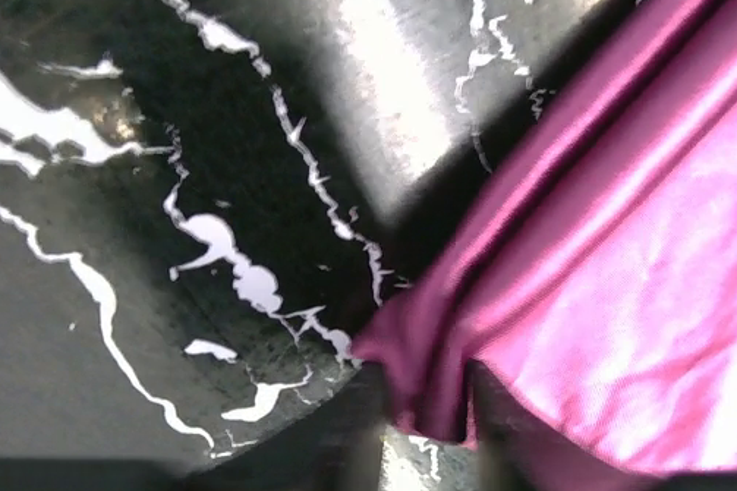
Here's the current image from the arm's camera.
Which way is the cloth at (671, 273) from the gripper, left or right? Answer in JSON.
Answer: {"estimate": "right"}
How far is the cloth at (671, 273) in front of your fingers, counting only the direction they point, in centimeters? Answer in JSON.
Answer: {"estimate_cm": 2.9}
